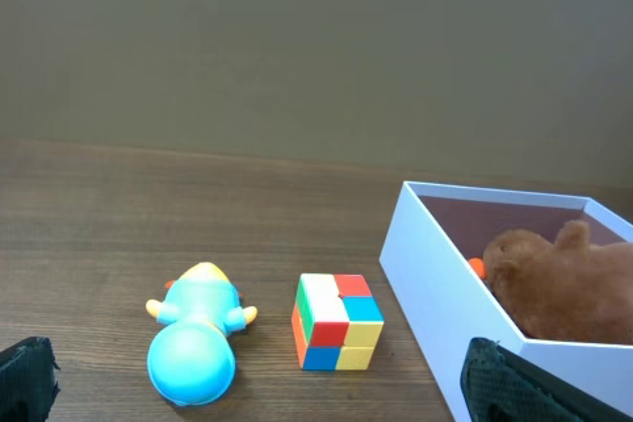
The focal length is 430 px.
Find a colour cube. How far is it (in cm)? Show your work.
Location: (336, 318)
Edges: (337, 275), (337, 370)
Size in pixels = 370 − 275 = 95 px
True size ≈ 6.7 cm
Depth = focal length × true size ÷ size in pixels = 430 × 6.7 ÷ 95 = 30.3 cm
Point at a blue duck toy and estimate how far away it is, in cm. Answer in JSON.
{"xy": [191, 363], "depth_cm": 24.7}
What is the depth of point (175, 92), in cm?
57.7
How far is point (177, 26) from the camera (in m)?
0.535
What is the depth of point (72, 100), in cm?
57.6
